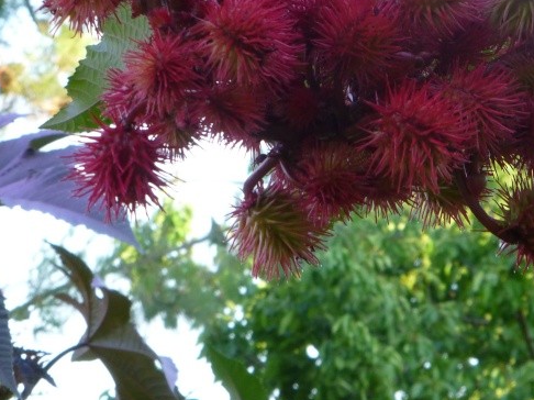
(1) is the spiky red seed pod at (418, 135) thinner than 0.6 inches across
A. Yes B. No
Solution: B
